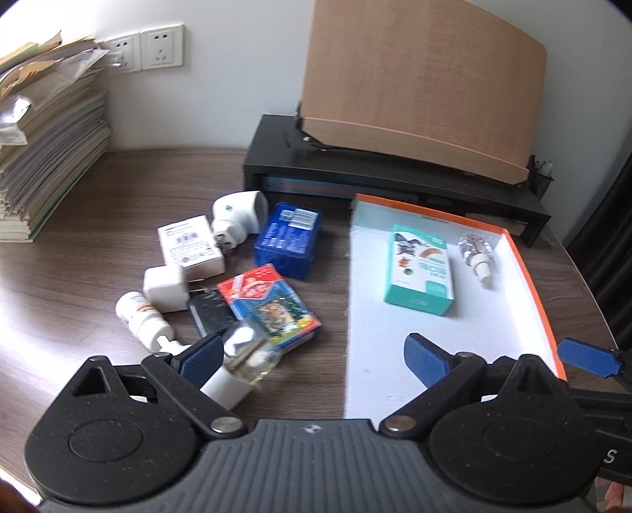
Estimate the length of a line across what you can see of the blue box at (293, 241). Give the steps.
Real span: about 6.0 cm
Endpoints: (260, 233), (314, 246)
Span in pixels = sqrt((314 - 260)^2 + (246 - 233)^2) = 56 px
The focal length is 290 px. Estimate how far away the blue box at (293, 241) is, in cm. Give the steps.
Depth = focal length * real span / span in pixels = 290 * 6.0 / 56 = 31.1 cm
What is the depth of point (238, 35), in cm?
36.5
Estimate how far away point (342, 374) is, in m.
0.25
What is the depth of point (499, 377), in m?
0.08
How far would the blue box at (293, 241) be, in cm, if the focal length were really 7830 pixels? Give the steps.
Depth = focal length * real span / span in pixels = 7830 * 6.0 / 56 = 838.9 cm
